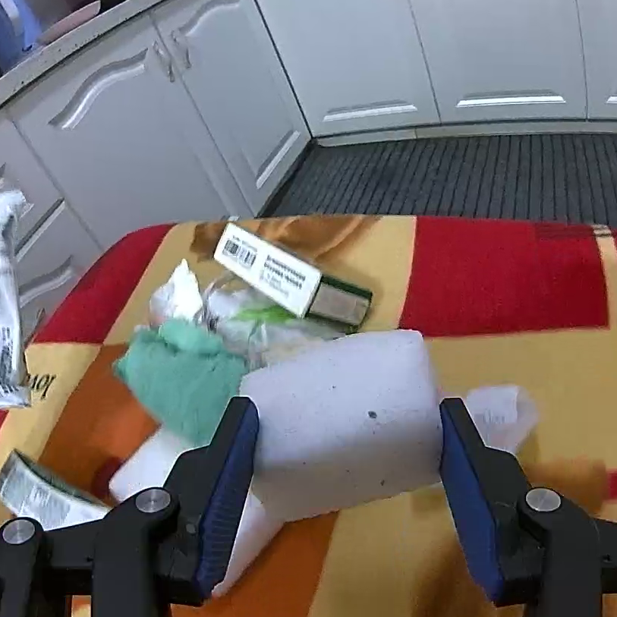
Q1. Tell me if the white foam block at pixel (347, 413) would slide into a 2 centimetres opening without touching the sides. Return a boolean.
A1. False

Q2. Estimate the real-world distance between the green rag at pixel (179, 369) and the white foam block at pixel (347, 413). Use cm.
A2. 14.4

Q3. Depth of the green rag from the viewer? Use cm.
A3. 22.2

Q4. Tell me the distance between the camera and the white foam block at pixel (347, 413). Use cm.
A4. 10.4

